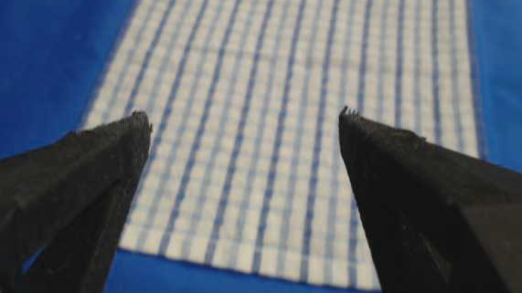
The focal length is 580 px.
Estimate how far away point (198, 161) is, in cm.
36.2
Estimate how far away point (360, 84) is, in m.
0.41
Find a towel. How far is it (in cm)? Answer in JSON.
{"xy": [265, 25], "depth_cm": 45.1}
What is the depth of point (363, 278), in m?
0.31
